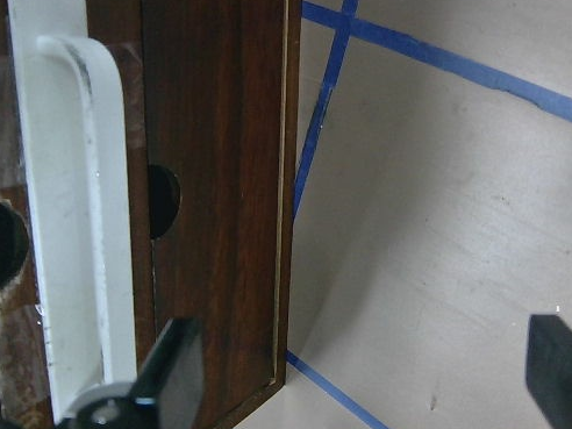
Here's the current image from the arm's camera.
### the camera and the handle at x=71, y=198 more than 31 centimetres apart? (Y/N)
N

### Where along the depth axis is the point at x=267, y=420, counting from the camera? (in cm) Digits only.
43.6

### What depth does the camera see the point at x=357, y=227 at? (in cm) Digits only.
33.2

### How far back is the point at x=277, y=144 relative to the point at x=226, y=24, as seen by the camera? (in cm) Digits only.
5.5

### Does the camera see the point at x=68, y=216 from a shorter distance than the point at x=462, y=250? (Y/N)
Y

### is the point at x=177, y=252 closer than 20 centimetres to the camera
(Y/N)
N

